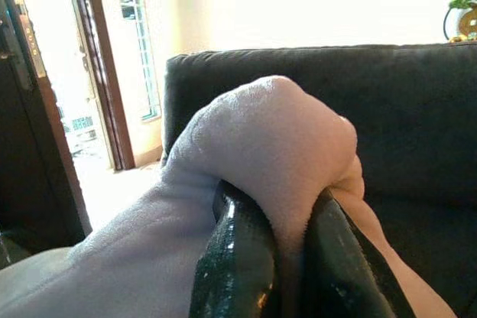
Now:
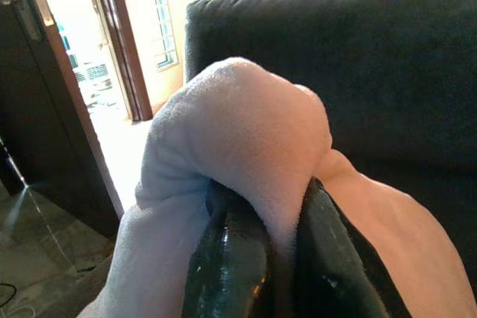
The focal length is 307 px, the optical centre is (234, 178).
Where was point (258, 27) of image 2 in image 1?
[225, 77]
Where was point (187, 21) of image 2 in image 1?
[166, 73]
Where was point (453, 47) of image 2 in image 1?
[377, 93]
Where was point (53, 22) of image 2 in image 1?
[45, 75]
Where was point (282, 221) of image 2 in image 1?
moved
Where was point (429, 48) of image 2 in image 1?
[360, 93]
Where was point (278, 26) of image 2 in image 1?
[241, 77]
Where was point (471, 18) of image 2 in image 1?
[387, 72]
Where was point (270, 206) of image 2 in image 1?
moved
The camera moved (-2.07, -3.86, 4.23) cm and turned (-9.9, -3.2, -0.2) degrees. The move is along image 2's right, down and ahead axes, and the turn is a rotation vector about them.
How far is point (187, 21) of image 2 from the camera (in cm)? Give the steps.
Match in image 1: (166, 73)
Lens distortion: small
Without the rotation = (166, 73) rotated by (9.9, 3.2, 0.2) degrees = (180, 11)
Parallax in y = 11 - 21 = -10 px
Pixels from centre = 11 - 178 = -167 px
Depth = (focal length × move down - pixels from centre × move ahead) / parallax = (307 × (-3.86) - (-167) × 4.23) / (-10) = (-1185.02 - (-706.41)) / (-10) = -478.61 / (-10) = 47.9 cm
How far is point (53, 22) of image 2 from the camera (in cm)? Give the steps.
Match in image 1: (45, 75)
Lens distortion: small
Without the rotation = (45, 75) rotated by (9.9, 3.2, 0.2) degrees = (55, 16)
Parallax in y = 16 - 22 = -6 px, too small to triangulate
Depth ≈ 76.8 cm
